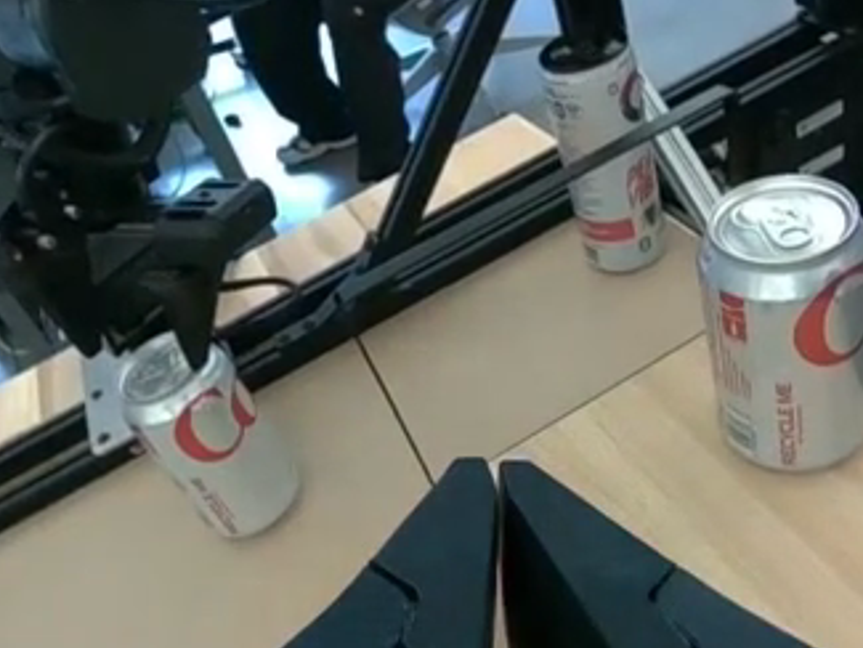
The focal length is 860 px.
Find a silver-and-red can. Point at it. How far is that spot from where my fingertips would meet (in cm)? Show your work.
Where the fingertips would meet: at (491, 500), depth ≈ 11.0 cm
Silver-and-red can: at (789, 245), depth ≈ 31.3 cm
Forward = object depth − fingertip depth = 31.3 − 11.0 = 20.3 cm
Right of the fingertips ≈ 12.8 cm
Down from the fingertips ≈ -5.7 cm
Straight-line distance = √(forward² + right² + down²) = √(20.3² + 12.8² + (-5.7)²) = 24.7 cm
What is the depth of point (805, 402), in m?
0.340
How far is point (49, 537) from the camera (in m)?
0.599
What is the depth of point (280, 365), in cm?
63.8
